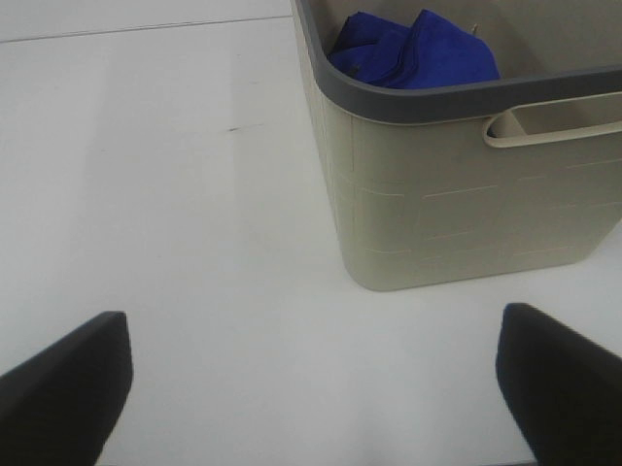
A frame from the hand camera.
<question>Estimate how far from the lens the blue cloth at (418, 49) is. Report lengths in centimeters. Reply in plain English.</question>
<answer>The range from the camera to the blue cloth at (418, 49) is 46.8 cm.</answer>
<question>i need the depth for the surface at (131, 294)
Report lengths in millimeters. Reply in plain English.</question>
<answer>Seen from the camera, the surface at (131, 294) lies at a depth of 418 mm.</answer>
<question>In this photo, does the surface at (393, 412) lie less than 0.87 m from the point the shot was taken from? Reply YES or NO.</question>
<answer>YES.</answer>
